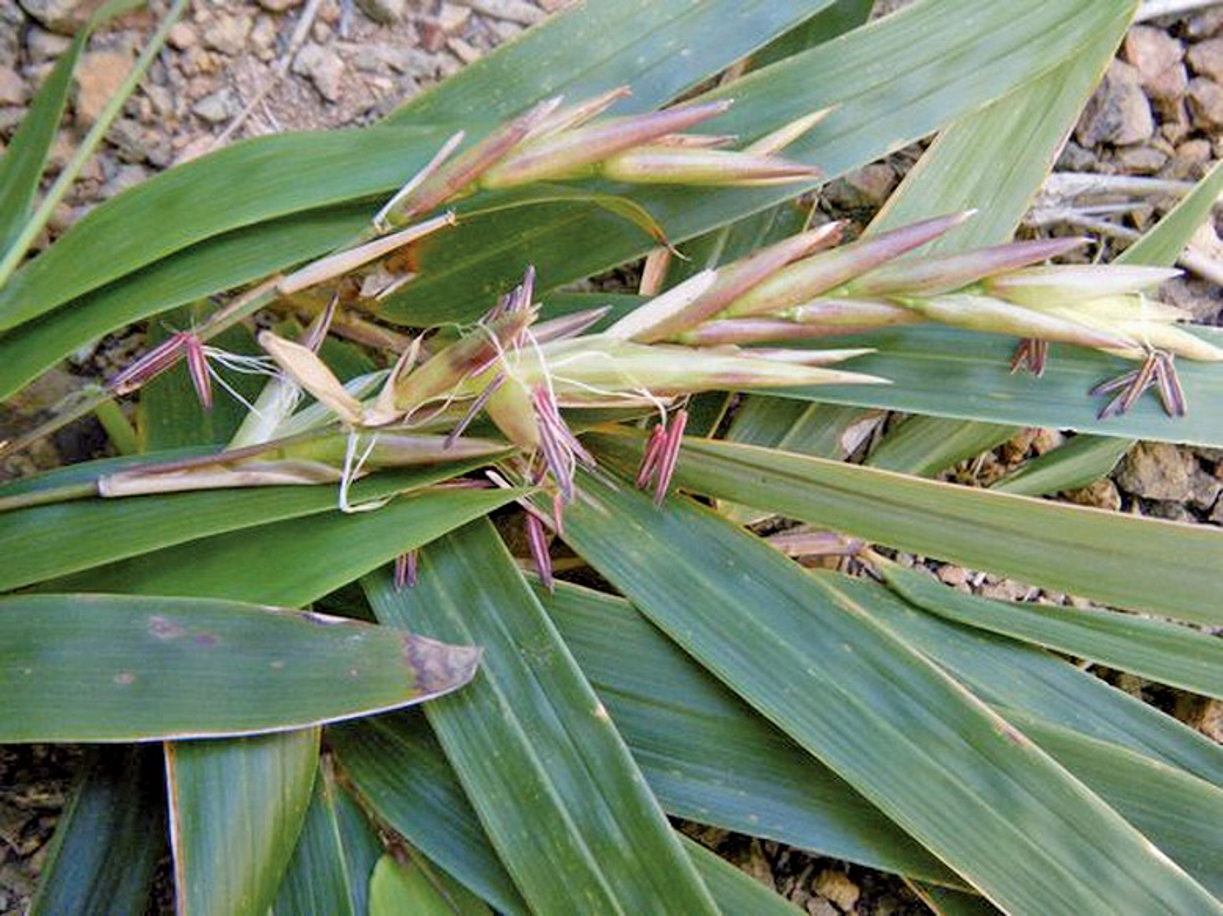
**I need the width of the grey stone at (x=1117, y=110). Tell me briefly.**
In reality, the grey stone at (x=1117, y=110) is 0.9 cm wide.

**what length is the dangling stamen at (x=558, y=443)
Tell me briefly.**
Taking its longest dimension, the dangling stamen at (x=558, y=443) measures about 1.1 cm.

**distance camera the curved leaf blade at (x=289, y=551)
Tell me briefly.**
The curved leaf blade at (x=289, y=551) has a depth from the camera of 19.5 cm.

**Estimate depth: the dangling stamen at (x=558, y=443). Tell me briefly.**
The camera sees the dangling stamen at (x=558, y=443) at a depth of 18.2 cm.

